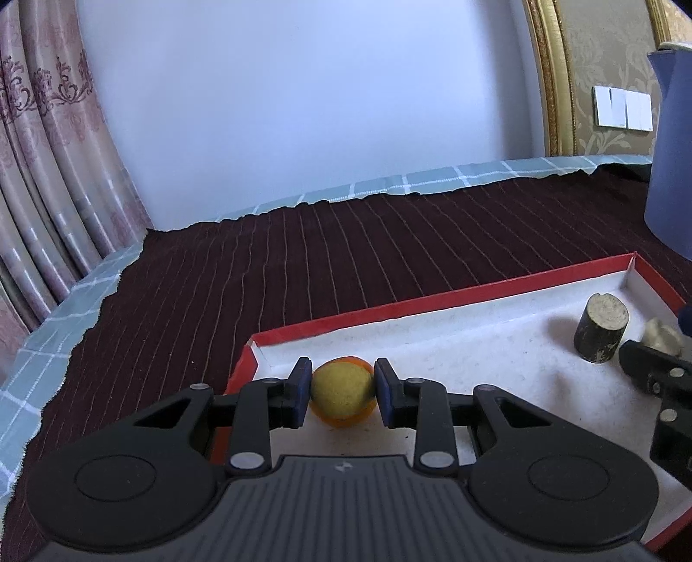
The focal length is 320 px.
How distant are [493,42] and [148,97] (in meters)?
0.95

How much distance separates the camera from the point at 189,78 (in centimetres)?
67.5

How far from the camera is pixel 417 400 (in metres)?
0.10

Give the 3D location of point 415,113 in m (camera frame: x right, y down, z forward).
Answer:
(0.169, -0.407, 0.663)

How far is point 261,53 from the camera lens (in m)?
0.62

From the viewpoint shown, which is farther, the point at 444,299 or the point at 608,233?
the point at 608,233

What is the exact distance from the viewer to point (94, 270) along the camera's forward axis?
0.60 m

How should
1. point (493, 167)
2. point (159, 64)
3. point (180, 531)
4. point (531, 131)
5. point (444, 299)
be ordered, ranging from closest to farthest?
point (180, 531) → point (444, 299) → point (493, 167) → point (531, 131) → point (159, 64)

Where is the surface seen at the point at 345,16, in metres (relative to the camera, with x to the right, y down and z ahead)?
(0.006, -0.613, 0.539)

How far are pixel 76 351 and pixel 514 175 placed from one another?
700 mm

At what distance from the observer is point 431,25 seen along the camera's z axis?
1.698 feet

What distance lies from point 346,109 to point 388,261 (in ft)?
1.78

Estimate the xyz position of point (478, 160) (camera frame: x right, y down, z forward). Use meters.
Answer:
(0.330, -0.312, 0.697)

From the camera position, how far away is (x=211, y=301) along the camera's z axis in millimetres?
342

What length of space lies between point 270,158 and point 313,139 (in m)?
0.13

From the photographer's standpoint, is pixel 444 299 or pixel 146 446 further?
pixel 444 299

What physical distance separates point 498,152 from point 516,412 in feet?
2.53

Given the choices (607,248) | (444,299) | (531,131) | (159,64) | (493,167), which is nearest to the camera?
(444,299)

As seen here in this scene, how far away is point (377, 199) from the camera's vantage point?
447 mm

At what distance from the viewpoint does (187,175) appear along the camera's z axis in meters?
0.87

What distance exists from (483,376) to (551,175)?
0.37m

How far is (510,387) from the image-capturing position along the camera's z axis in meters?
0.17
